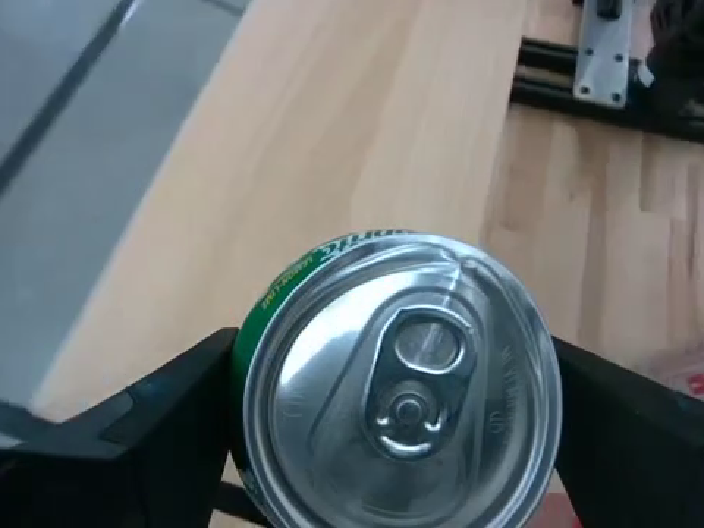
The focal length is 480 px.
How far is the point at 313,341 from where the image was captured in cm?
7.9

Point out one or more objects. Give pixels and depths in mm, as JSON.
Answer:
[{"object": "green can", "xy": [399, 385], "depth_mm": 77}]

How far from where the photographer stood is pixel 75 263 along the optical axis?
1.35 metres

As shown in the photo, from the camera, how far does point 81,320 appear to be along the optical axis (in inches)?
9.67

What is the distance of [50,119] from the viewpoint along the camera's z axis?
5.072ft

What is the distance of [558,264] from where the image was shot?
0.42 meters

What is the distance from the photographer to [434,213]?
27.7 centimetres

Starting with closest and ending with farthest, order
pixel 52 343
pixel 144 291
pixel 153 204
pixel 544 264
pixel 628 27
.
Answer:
pixel 144 291 < pixel 153 204 < pixel 544 264 < pixel 628 27 < pixel 52 343

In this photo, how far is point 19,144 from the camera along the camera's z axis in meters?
1.50

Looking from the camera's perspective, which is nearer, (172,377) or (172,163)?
(172,377)

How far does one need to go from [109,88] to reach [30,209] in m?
0.49

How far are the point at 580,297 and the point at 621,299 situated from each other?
36 millimetres

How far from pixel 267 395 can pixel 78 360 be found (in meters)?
0.20

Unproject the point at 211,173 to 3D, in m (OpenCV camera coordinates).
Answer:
(-0.085, -0.054, 0.285)

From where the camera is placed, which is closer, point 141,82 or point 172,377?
point 172,377

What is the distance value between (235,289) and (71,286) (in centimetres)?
129.3

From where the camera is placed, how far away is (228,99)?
1.016 feet

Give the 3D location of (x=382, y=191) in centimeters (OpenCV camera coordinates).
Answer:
(1.8, -4.3, 28.2)
